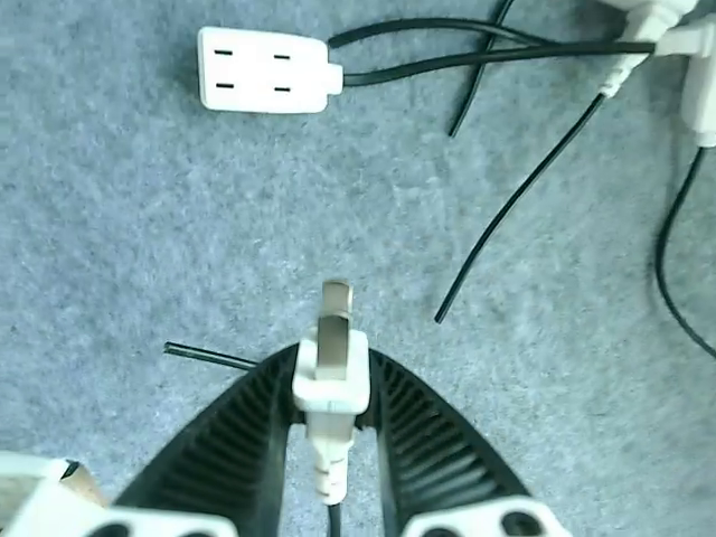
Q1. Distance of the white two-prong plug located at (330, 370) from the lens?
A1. 11.0 centimetres

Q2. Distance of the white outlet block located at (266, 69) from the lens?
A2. 19.9 centimetres

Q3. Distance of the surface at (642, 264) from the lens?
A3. 27.0 centimetres

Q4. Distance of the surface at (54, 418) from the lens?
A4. 24.5 centimetres

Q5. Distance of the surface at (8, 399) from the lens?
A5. 23.8 centimetres

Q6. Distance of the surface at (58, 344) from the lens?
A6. 23.5 centimetres

